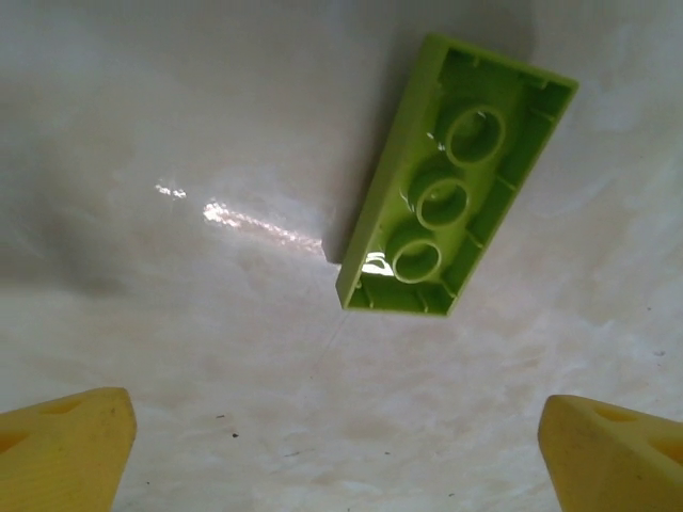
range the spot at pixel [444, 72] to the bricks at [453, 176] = 0.9in
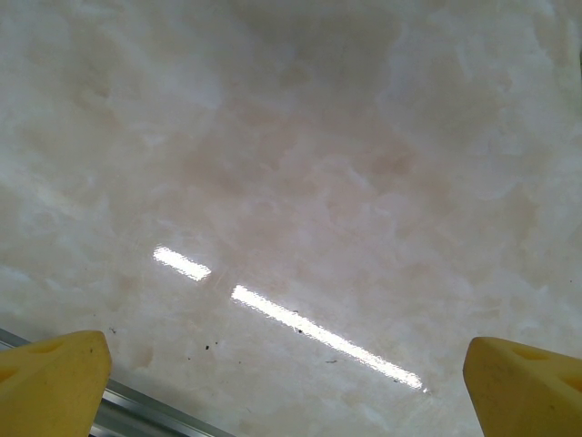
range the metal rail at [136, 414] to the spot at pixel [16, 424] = 7.3in
